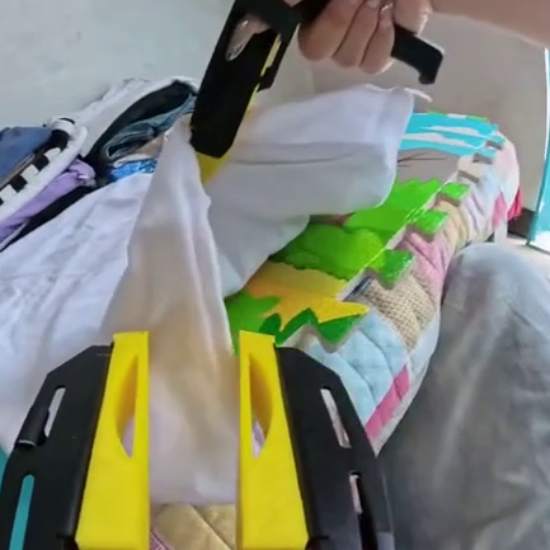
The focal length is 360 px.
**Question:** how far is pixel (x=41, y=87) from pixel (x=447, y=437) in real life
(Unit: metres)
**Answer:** 1.173 metres

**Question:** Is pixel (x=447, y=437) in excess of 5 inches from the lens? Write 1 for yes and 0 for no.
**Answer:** 1

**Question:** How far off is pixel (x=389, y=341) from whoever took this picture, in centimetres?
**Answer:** 27.0 centimetres

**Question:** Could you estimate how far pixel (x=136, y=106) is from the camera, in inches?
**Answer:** 28.4 inches

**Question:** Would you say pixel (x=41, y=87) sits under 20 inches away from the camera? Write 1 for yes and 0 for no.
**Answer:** 0

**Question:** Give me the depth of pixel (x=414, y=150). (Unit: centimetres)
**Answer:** 48.9 centimetres

